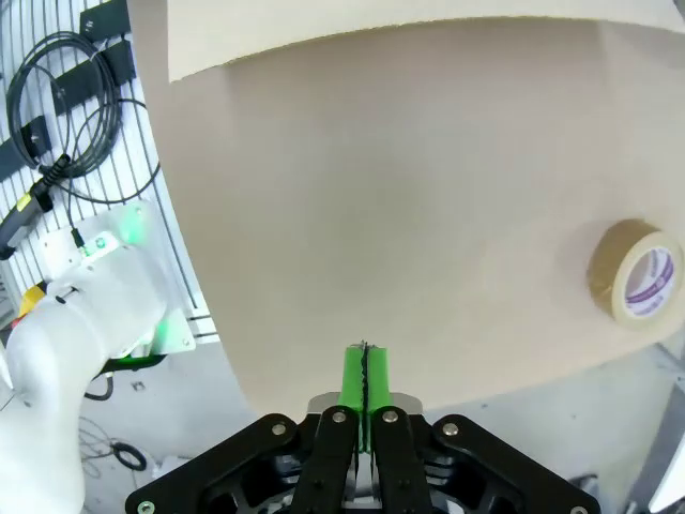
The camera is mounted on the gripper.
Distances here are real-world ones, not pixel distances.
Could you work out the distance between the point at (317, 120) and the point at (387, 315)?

19.9 cm.

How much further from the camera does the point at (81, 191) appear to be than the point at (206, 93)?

17.7 cm.

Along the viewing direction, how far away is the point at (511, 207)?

34.2 cm.

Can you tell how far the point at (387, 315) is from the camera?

38.4 cm.

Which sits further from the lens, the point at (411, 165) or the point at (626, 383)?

The point at (626, 383).

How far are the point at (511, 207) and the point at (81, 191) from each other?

58.0 cm.

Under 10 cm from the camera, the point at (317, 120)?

No.

